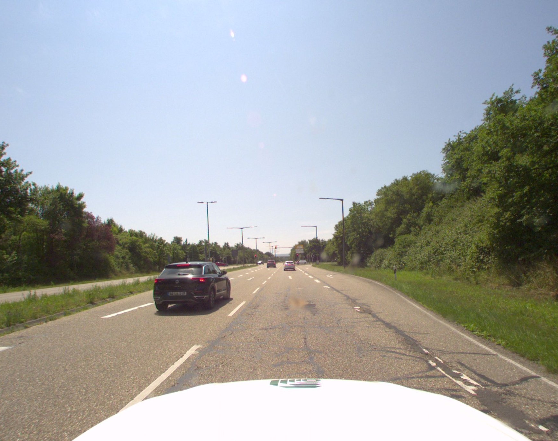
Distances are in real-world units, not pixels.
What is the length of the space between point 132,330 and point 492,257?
16.2 m

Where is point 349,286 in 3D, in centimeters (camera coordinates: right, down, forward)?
(377, 350, 1610)

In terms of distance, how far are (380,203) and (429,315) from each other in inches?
1604

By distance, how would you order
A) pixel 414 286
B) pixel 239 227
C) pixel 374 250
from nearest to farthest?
pixel 414 286 → pixel 374 250 → pixel 239 227

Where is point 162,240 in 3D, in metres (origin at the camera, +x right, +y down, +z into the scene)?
(-21.92, 3.97, 59.73)

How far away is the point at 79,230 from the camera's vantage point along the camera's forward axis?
40.9 metres

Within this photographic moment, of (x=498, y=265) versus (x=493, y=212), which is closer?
(x=493, y=212)

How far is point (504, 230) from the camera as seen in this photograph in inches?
568

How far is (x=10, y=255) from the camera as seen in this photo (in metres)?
27.1

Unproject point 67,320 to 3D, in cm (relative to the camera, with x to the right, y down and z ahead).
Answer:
(-571, 271, 840)

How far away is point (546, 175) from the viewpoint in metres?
12.7

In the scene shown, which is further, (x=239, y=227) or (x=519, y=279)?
(x=239, y=227)

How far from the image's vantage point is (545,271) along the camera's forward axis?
36.7ft

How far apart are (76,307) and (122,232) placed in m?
51.2

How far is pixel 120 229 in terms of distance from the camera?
208 ft

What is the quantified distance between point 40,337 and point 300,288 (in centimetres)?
1137

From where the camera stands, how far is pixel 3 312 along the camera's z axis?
367 inches

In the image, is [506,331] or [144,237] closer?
[506,331]

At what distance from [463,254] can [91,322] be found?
19.7 metres

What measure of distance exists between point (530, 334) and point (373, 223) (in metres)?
42.7

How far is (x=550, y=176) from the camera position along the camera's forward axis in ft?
34.7

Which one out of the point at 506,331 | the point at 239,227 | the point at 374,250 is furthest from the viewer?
the point at 239,227

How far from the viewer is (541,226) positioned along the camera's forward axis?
444 inches
